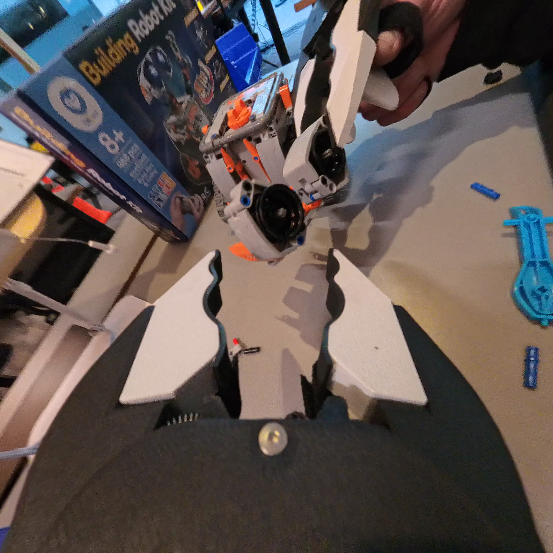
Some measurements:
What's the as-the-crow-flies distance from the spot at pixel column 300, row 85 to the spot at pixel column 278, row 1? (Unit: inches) Estimated: 212.9 in.
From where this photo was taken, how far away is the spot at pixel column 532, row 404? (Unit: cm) Around 13.7 cm.
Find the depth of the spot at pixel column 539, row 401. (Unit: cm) Around 13.7 cm.
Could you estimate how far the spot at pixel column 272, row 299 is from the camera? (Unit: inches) The depth is 10.0 in.
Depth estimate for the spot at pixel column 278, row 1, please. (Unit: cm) 367.0 cm, roughly.
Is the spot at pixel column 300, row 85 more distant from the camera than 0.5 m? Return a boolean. false
